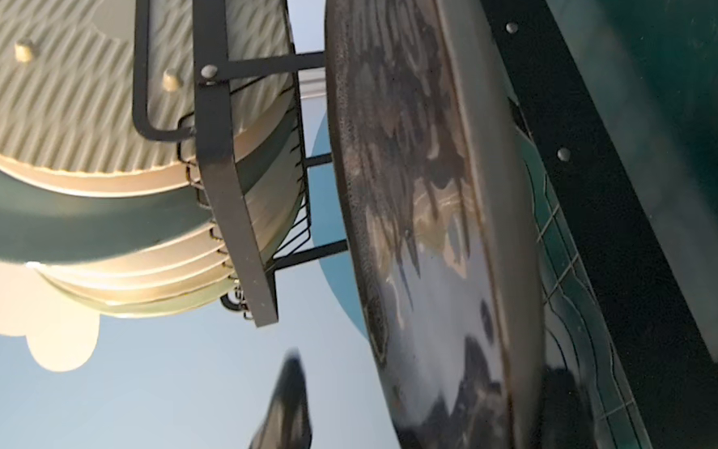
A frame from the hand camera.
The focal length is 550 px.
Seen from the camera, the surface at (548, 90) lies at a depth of 0.314 metres.
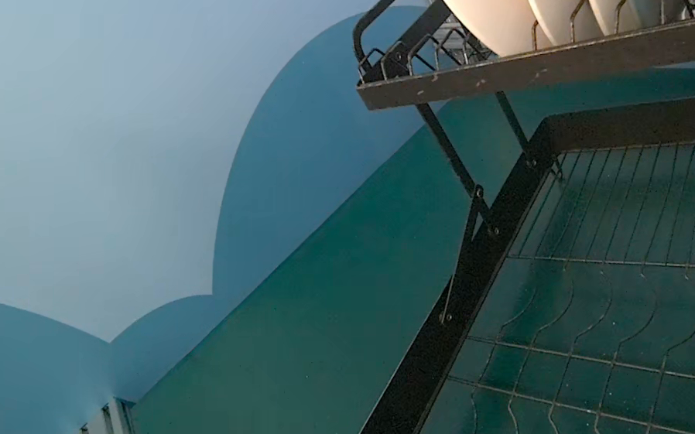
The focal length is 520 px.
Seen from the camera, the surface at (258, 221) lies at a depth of 0.838 metres.
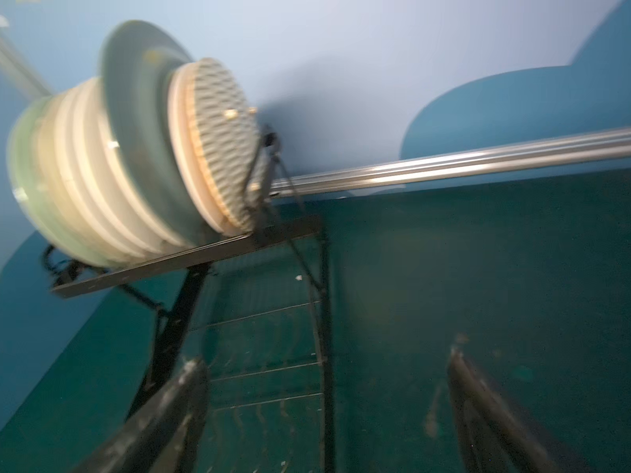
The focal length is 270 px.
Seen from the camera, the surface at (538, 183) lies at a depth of 0.457 metres.
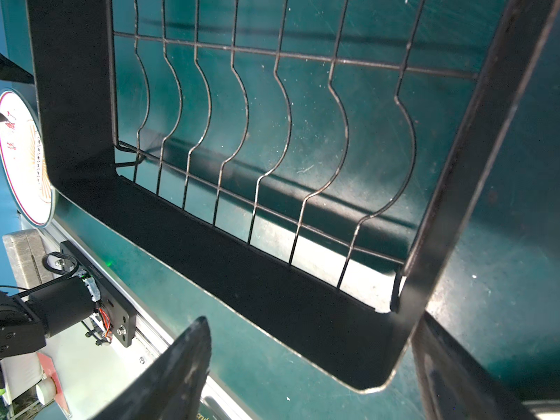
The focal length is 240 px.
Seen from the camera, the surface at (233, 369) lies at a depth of 0.274 metres.
